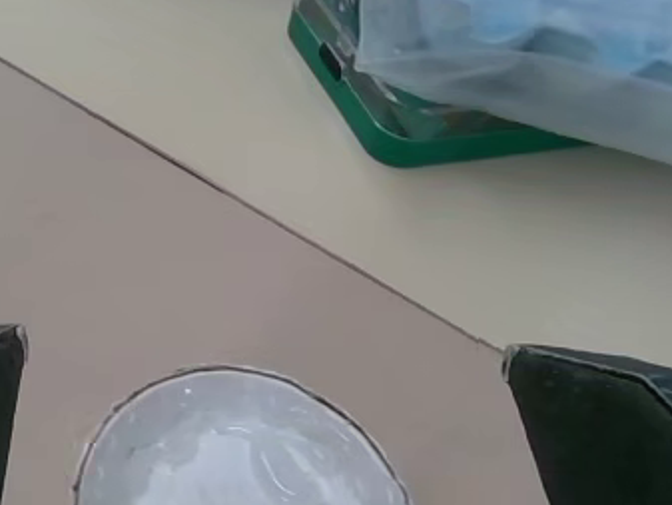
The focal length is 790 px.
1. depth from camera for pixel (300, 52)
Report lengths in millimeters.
I'd say 374 mm.
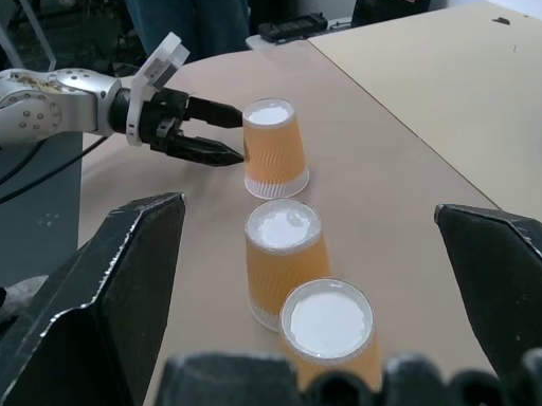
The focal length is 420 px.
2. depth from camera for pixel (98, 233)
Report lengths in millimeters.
I'd say 72 mm.
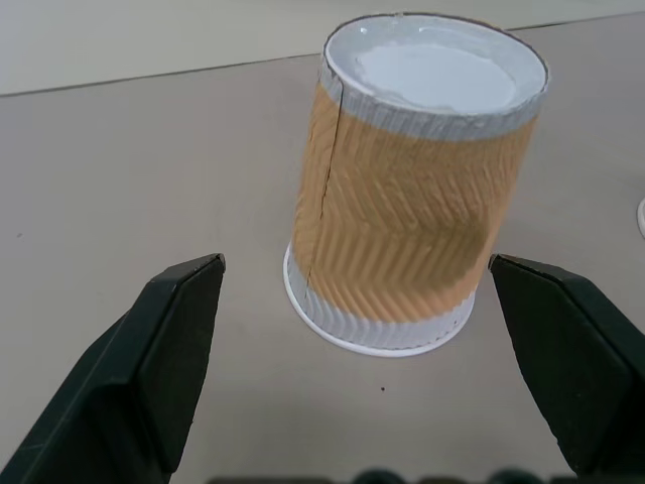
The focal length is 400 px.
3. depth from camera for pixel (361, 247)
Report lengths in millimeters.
I'd say 108 mm.
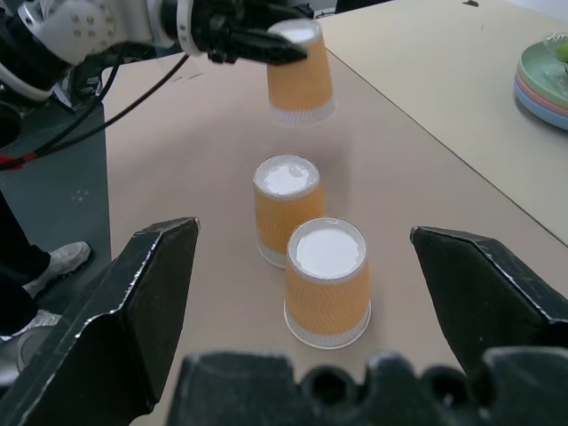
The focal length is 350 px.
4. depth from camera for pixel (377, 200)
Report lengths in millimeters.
I'd say 364 mm.
